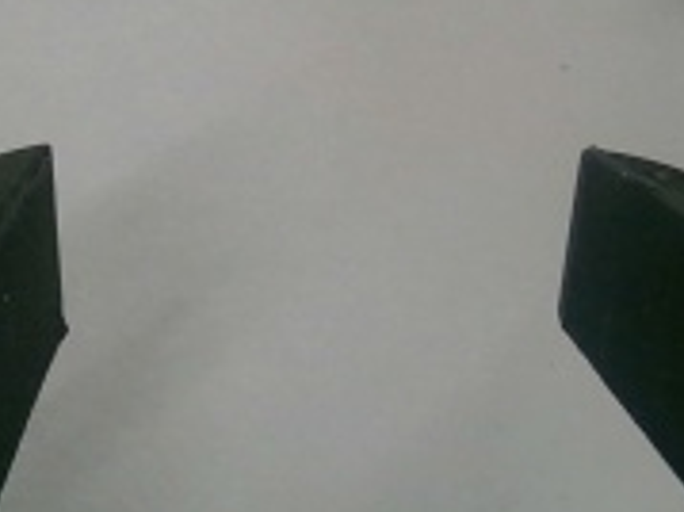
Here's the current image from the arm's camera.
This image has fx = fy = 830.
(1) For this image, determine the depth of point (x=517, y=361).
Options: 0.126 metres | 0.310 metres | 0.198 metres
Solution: 0.198 metres
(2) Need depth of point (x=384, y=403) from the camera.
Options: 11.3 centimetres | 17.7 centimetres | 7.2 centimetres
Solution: 17.7 centimetres
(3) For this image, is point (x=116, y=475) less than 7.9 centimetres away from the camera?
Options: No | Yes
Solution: No
